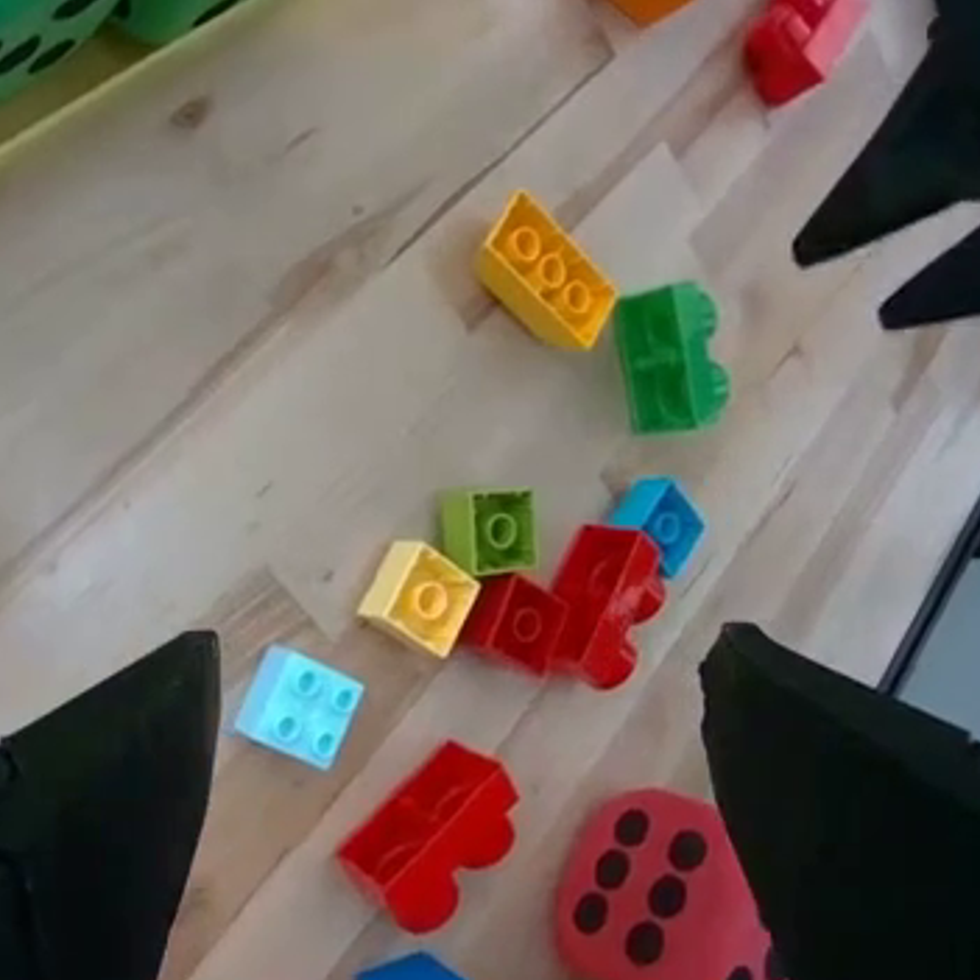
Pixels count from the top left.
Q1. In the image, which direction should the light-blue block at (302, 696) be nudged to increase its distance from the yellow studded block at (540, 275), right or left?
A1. Left.

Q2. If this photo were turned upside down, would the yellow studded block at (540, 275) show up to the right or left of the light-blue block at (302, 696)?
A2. Left.

